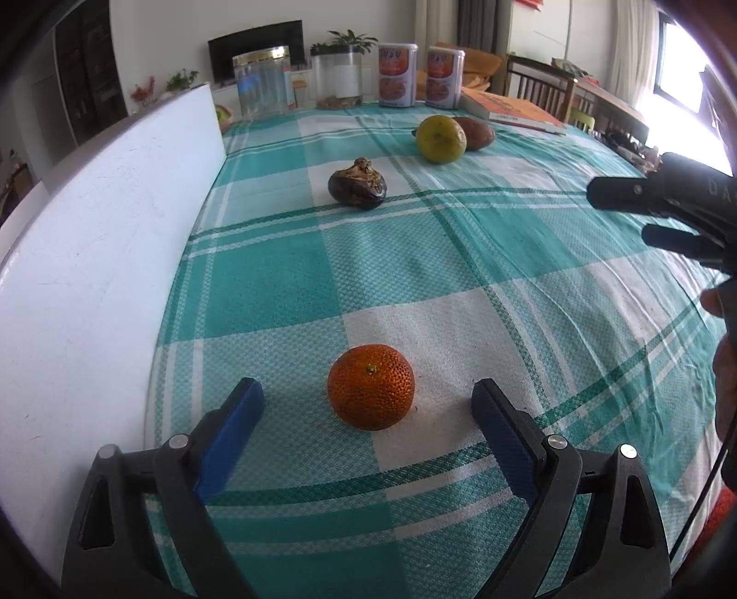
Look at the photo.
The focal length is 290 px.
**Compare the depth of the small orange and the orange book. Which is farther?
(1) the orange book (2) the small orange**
1

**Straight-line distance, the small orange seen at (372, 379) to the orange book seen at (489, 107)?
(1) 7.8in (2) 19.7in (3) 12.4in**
2

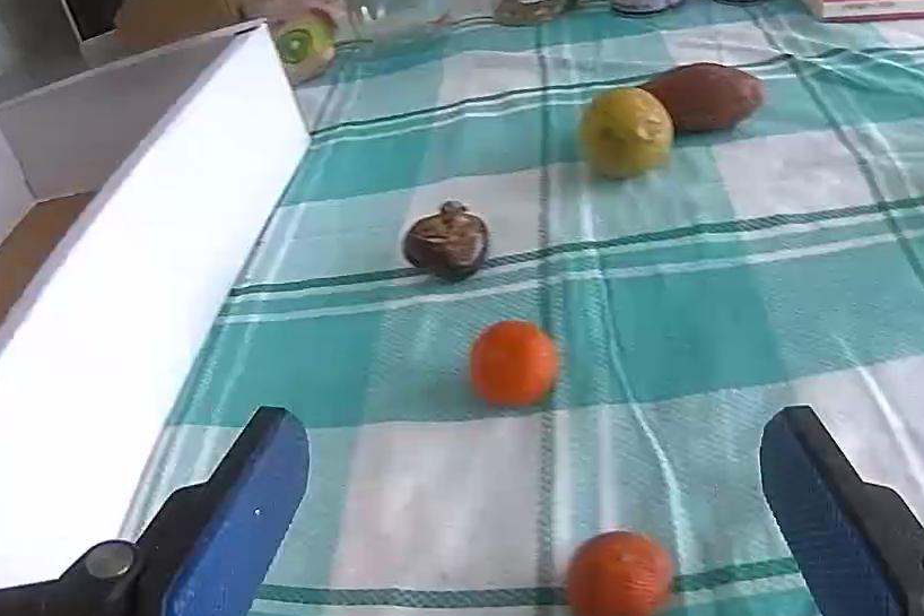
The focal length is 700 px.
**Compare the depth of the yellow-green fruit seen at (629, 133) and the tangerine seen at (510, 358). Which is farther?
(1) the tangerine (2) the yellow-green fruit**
2

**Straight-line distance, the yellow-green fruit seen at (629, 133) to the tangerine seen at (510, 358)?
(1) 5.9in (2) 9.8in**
1

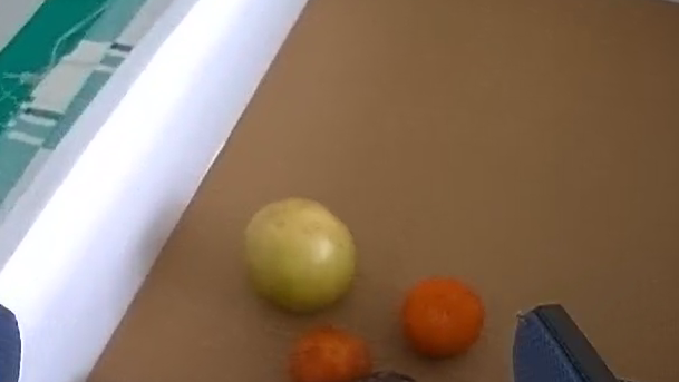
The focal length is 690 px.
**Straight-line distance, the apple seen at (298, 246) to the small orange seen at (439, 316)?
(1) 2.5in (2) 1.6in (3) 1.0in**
1

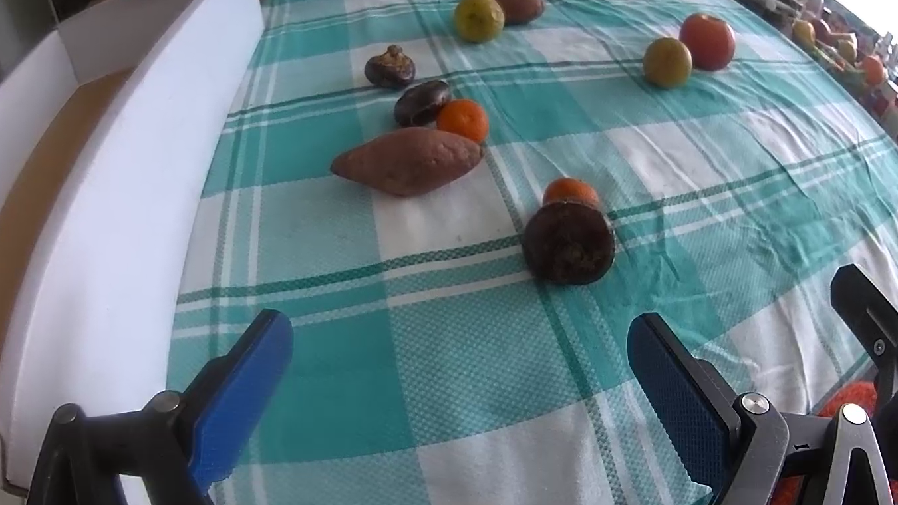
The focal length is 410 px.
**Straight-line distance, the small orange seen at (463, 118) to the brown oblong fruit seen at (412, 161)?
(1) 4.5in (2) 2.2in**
2

